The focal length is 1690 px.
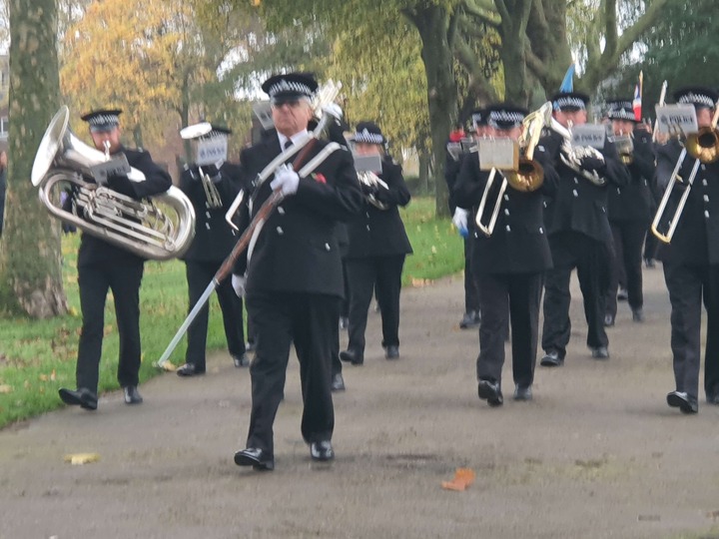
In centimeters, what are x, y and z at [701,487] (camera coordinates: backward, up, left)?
(-774, -100, -157)

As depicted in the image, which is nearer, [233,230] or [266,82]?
[266,82]

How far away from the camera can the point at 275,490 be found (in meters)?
7.75

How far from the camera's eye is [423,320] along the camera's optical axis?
15.8m

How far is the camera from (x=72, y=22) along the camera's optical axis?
173 ft

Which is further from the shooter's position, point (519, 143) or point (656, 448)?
point (519, 143)

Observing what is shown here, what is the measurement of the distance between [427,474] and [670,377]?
378 cm

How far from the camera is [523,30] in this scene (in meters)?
29.3

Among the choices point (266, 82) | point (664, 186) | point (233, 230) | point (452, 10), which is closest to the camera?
point (266, 82)

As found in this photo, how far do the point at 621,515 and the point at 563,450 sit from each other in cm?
161

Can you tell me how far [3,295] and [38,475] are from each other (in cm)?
826

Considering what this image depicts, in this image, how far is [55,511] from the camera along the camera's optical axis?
7398mm

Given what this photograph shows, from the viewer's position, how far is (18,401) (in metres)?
10.8

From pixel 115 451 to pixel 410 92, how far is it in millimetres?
34710

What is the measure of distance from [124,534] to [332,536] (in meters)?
0.85

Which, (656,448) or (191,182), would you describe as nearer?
(656,448)

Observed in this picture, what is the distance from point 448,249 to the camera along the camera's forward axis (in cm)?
2555

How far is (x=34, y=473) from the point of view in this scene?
330 inches

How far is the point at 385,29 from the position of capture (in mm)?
34344

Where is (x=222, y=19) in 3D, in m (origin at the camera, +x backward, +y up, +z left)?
(-31.91, 4.73, 2.60)

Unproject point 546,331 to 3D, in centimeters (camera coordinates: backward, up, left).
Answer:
(-1234, -46, -137)

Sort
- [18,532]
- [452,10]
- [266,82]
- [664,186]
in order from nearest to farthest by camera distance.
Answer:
[18,532], [266,82], [664,186], [452,10]

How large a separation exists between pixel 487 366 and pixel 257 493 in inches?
118
